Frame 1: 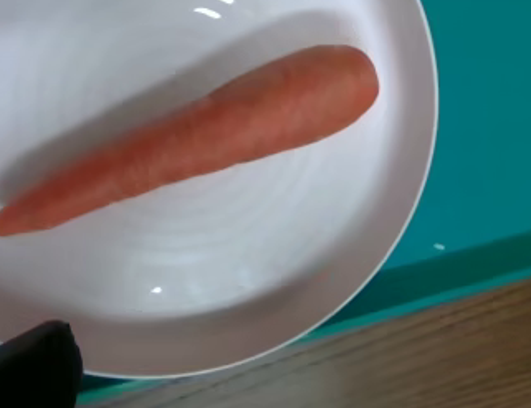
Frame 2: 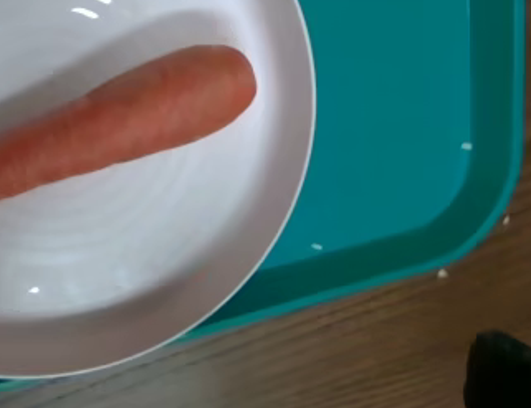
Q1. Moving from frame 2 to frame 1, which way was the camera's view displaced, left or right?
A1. left

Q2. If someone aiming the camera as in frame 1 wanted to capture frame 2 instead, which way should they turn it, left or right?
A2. right

